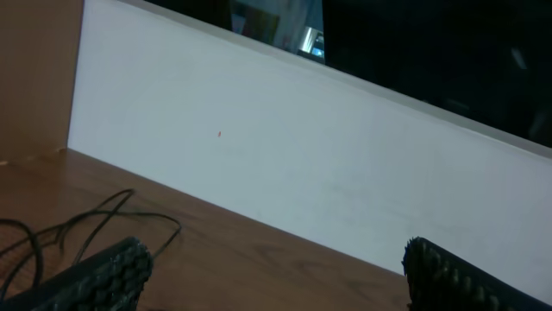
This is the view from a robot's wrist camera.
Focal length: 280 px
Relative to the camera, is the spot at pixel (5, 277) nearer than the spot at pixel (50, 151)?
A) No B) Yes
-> B) Yes
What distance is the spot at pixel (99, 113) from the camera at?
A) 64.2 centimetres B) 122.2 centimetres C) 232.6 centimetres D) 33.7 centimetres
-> A) 64.2 centimetres
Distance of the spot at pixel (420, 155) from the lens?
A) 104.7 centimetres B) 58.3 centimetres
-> B) 58.3 centimetres
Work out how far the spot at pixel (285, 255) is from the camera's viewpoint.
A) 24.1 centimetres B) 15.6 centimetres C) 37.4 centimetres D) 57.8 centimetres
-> D) 57.8 centimetres
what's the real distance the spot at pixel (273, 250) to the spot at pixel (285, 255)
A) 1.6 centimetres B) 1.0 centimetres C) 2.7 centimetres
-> C) 2.7 centimetres
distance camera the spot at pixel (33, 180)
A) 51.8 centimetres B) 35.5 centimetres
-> A) 51.8 centimetres
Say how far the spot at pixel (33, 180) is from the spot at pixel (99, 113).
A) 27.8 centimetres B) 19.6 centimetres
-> B) 19.6 centimetres
